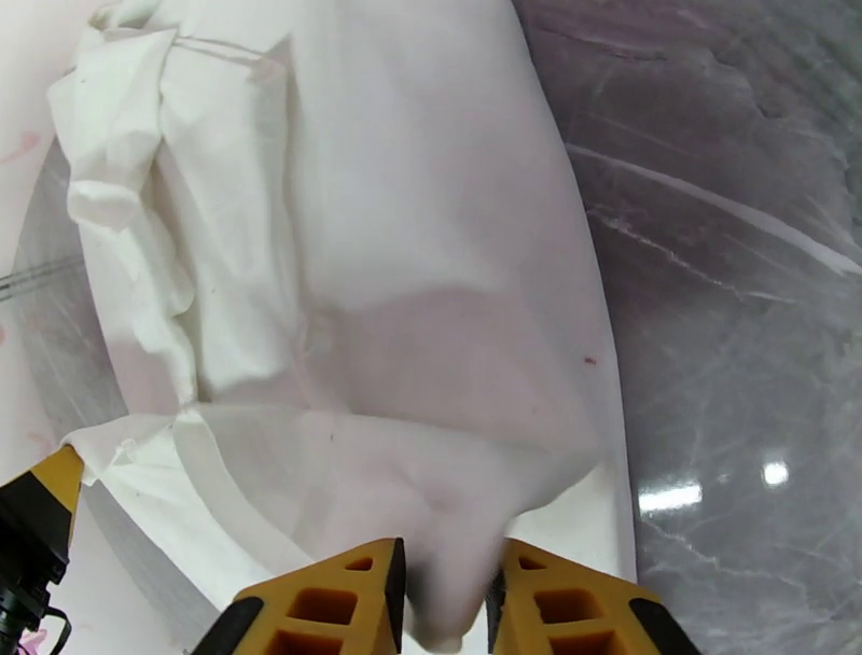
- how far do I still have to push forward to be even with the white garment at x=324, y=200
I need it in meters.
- Still 0.087 meters.
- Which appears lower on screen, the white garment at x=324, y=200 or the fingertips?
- The fingertips are lower in the picture.
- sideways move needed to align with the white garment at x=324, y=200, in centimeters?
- 4.1 centimeters to the left to line up with the white garment at x=324, y=200.
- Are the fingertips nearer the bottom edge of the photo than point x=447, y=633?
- No.
